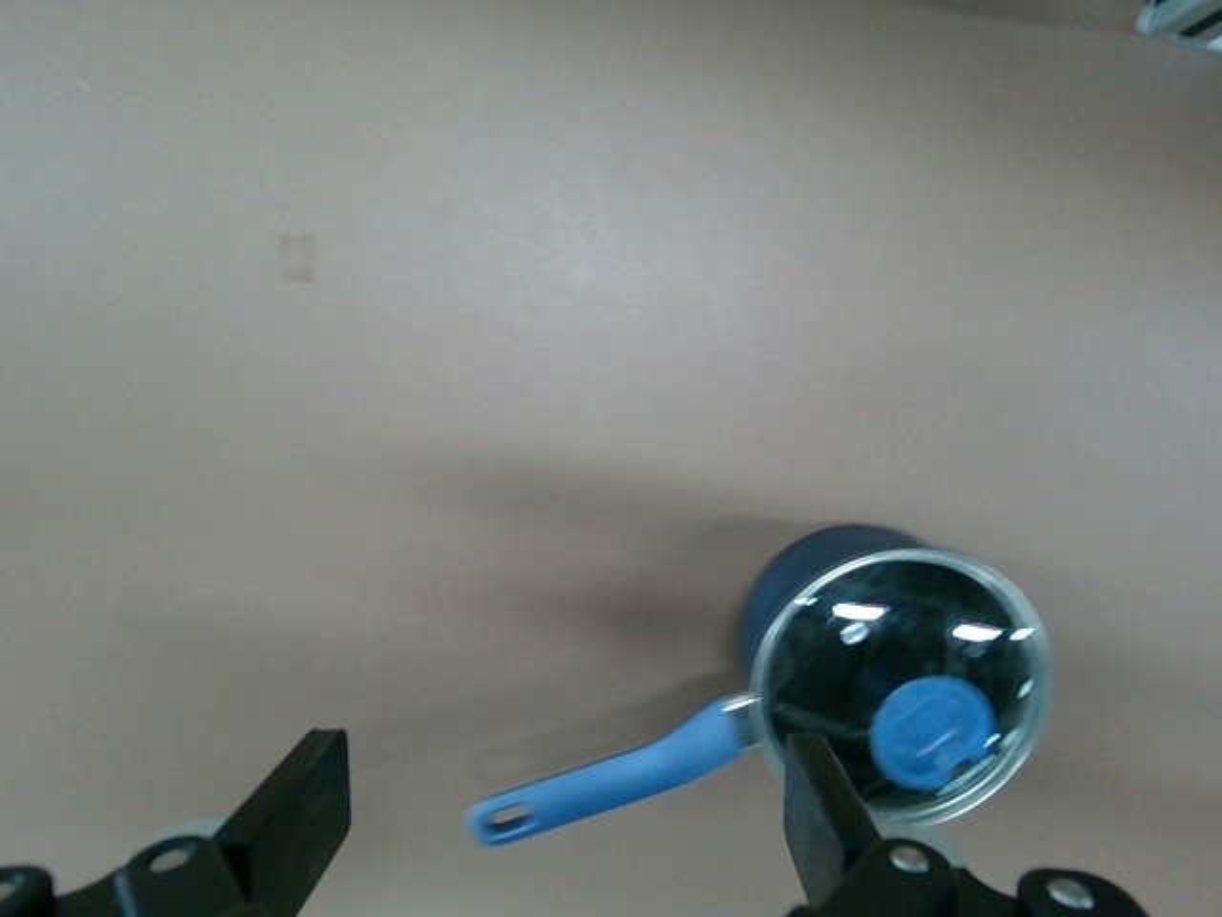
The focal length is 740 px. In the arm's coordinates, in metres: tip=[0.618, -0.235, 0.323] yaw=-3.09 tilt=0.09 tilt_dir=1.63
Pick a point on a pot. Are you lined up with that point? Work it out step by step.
Pot: pixel (823, 572)
Where the gripper would land: (600, 473)
Offset right in the image ~ 0.126 m
Offset up in the image ~ -0.044 m
Image right, in the arm's axes = (cos(yaw), sin(yaw)) = (cos(-3.09), sin(-3.09)) = (-0.999, -0.052)
Image up, in the arm's axes = (-sin(yaw), cos(yaw)) = (0.052, -0.999)
Move = offset right * image right + offset up * image up = 0.126 * (-0.999, -0.052) + (-0.044) * (0.052, -0.999) = (-0.128, 0.037) m
New position = tip + move = (0.618, -0.235) + (-0.128, 0.037) = (0.490, -0.198) m
Distance to move = sqrt((-0.128)**2 + 0.037**2) = 0.133 m
Lined up (within 0.02 m)? 0.133 >= 0.02, so no
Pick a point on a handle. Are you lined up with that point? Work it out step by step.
Handle: pixel (611, 780)
Where the gripper would land: (600, 473)
Offset right in the image ~ 0.004 m
Offset up in the image ~ -0.158 m
Image right, in the arm's axes = (cos(yaw), sin(yaw)) = (cos(-3.09), sin(-3.09)) = (-0.999, -0.052)
Image up, in the arm's axes = (-sin(yaw), cos(yaw)) = (0.052, -0.999)
Move = offset right * image right + offset up * image up = 0.004 * (-0.999, -0.052) + (-0.158) * (0.052, -0.999) = (-0.012, 0.158) m
New position = tip + move = (0.618, -0.235) + (-0.012, 0.158) = (0.606, -0.077) m
Distance to move = sqrt((-0.012)**2 + 0.158**2) = 0.158 m
Lined up (within 0.02 m)? 0.158 >= 0.02, so no
